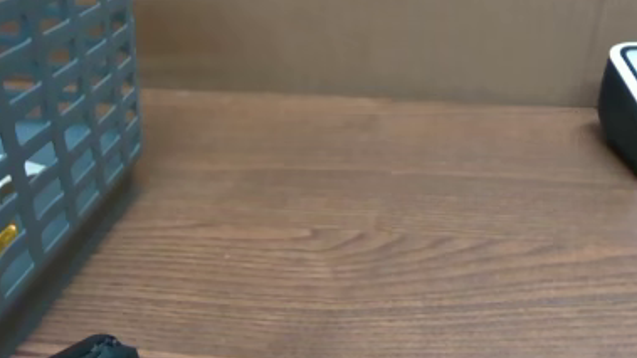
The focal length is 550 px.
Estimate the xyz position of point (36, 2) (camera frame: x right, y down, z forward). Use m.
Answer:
(-0.138, -0.088, 0.290)

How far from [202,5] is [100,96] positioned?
30.1 centimetres

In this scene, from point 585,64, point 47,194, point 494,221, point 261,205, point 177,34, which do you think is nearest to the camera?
point 47,194

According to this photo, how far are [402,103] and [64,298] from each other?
1.257 ft

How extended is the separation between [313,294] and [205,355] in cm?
7.4

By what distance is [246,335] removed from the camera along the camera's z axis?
0.33 metres

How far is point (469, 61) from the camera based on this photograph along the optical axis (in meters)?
0.59

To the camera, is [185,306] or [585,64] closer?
[185,306]

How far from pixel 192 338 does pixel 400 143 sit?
27.7 cm

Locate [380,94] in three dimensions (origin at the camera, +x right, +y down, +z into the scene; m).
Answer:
(0.073, -0.097, 0.628)

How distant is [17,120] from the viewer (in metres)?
0.28

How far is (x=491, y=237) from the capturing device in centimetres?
39.0

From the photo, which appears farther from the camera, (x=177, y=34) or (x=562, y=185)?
(x=177, y=34)

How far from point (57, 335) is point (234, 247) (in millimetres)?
117

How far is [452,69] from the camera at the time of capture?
600 mm

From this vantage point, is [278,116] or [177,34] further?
[177,34]

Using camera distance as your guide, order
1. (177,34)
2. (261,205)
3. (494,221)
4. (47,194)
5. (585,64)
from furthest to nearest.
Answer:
(177,34), (585,64), (261,205), (494,221), (47,194)

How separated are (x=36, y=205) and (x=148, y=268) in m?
0.08

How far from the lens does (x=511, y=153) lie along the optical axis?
0.50 metres

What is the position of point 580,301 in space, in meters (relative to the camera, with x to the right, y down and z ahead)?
(0.167, 0.078, 0.329)

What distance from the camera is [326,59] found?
628 millimetres

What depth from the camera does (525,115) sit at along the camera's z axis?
1.861 feet

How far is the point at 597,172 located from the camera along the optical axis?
18.16 inches
